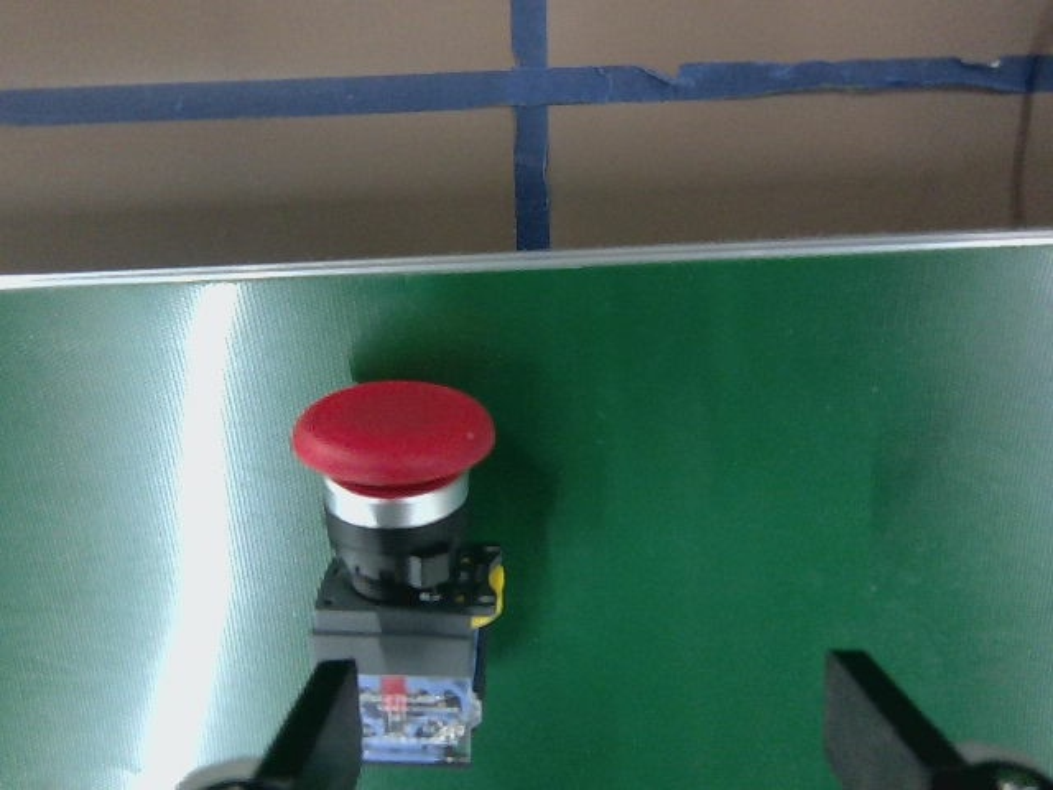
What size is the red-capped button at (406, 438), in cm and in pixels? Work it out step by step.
Real size ~ 3.9 cm
Edges: (293, 438), (494, 438)
Size in the image = 494 - 293 = 201 px
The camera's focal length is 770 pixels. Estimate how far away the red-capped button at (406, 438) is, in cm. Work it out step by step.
Distance = focal length * real size / size in the image = 770 * 3.9 / 201 = 14.9 cm
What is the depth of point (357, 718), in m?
0.14
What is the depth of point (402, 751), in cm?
16.6
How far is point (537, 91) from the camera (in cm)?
21.6
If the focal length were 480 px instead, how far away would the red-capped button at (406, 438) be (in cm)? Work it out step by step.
Distance = focal length * real size / size in the image = 480 * 3.9 / 201 = 9.3 cm
